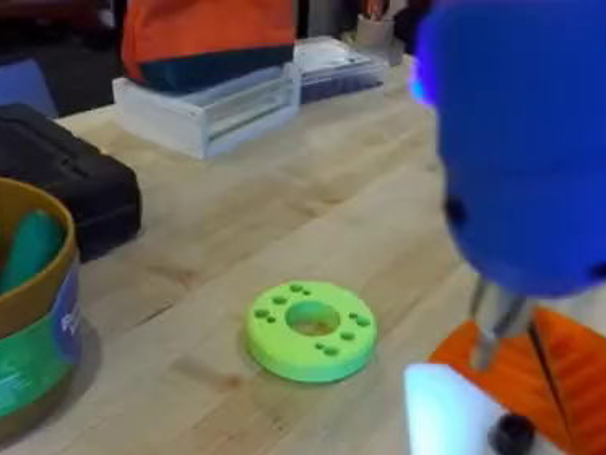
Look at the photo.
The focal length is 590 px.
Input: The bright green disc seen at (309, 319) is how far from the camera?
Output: Looks like 42 centimeters.
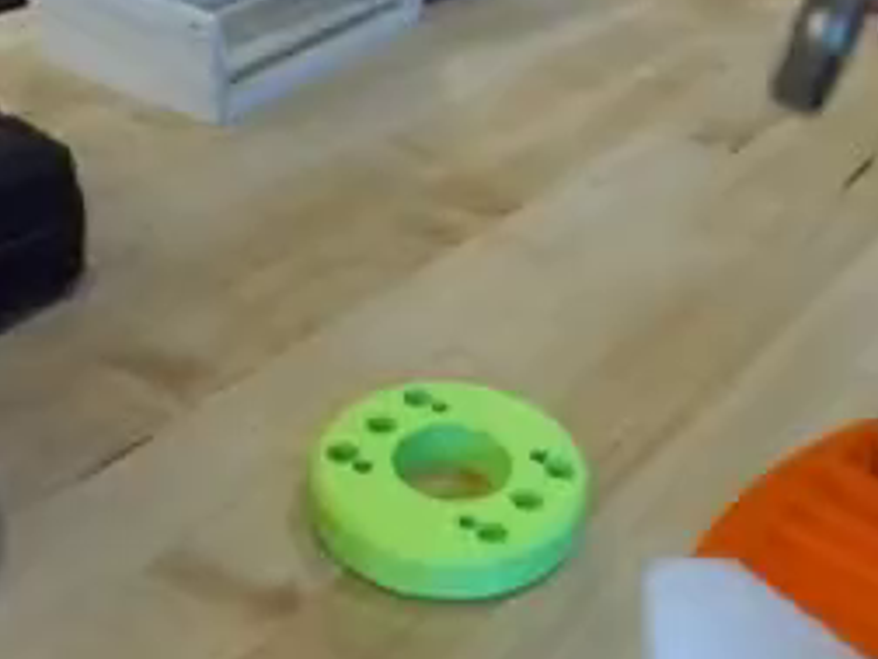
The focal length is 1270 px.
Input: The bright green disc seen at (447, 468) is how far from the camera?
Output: Looks like 42 centimeters.
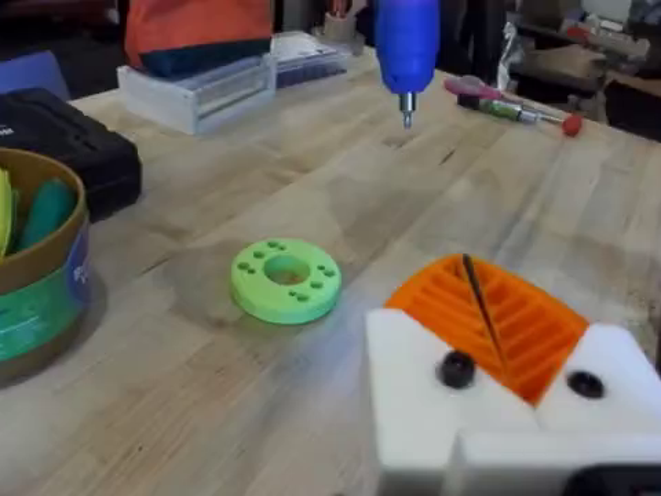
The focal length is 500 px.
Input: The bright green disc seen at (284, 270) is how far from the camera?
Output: Looks like 42 centimeters.
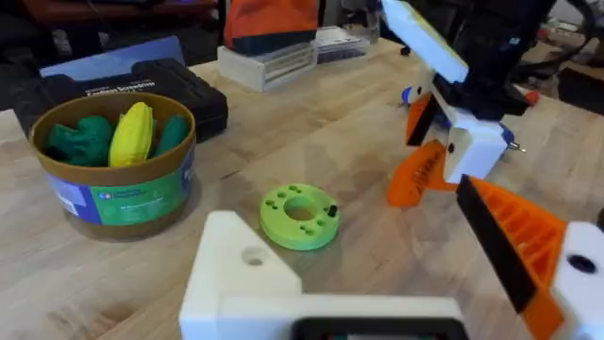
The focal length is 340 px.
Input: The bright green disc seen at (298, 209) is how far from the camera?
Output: Looks like 40 centimeters.
